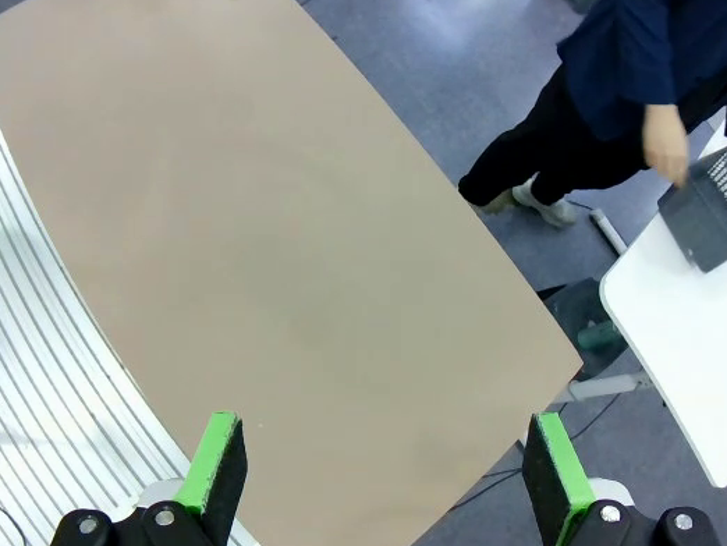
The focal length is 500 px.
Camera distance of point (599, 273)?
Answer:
80.6 in
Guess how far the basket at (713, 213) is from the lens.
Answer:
35.7 in
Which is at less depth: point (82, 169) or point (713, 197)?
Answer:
Point (82, 169)
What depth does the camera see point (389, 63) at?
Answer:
81.2 in
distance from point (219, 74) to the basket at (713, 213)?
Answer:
40.7 in
